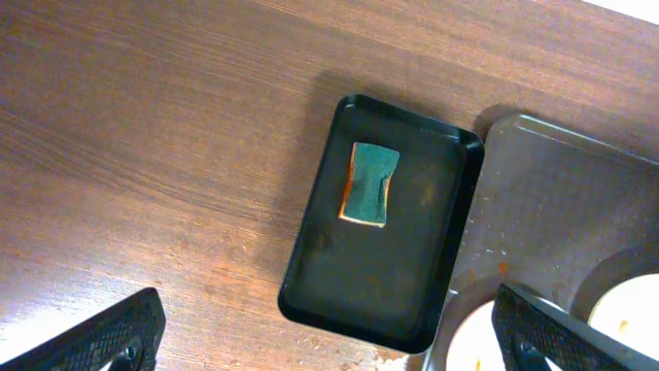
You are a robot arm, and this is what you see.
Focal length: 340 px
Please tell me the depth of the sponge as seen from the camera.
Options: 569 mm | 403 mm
403 mm
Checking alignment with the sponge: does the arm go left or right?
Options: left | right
right
